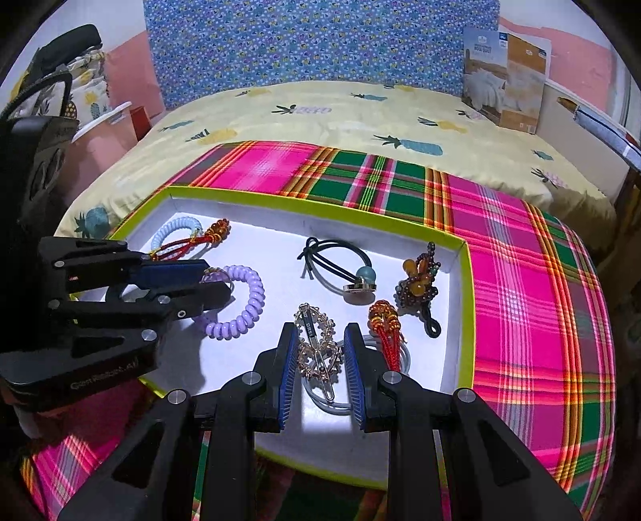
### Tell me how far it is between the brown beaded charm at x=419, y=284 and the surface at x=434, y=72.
145 cm.

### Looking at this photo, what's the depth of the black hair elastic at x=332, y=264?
17 cm.

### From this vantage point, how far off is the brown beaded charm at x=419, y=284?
14 cm.

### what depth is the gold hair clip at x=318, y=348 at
12 cm.

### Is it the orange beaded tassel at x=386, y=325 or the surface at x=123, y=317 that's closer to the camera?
The surface at x=123, y=317.

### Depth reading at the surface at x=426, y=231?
15 cm.

